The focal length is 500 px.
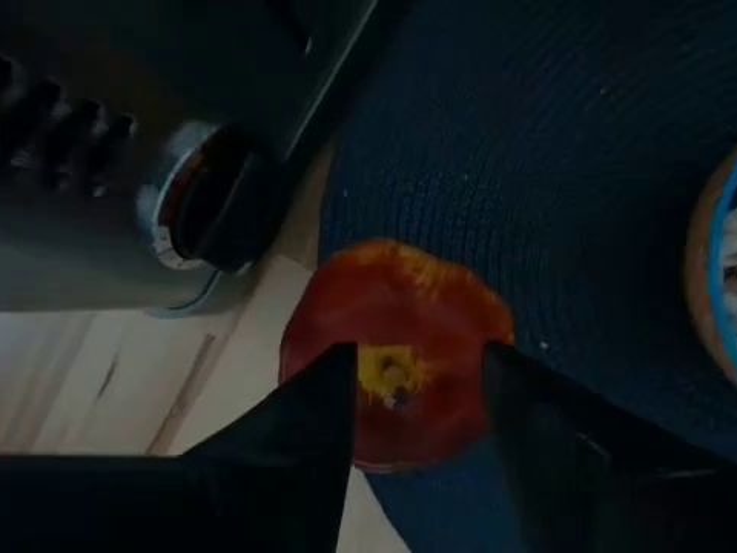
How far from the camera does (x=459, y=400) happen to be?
4.66 inches

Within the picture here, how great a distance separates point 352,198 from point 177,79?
0.333 feet

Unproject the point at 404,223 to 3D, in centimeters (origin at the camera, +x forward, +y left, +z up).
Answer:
(21.3, -1.6, 2.3)

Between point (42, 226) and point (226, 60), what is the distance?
0.064 m

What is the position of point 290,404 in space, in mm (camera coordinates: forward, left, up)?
(73, 11, -19)

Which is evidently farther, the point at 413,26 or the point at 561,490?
the point at 413,26

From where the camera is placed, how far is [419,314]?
0.118 m

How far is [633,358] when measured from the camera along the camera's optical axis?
0.191 metres

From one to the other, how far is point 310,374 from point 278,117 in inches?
4.63

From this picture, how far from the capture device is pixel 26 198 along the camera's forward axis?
0.363ft

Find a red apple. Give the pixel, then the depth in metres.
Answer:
(395,369), 0.117 metres

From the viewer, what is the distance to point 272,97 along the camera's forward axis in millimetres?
166

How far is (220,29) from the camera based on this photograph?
129 millimetres

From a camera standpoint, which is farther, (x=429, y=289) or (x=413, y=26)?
(x=413, y=26)

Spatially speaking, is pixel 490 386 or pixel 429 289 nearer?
pixel 490 386

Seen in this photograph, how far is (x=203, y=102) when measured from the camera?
0.140 m

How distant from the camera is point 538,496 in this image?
0.078 m

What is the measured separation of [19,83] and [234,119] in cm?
6.7
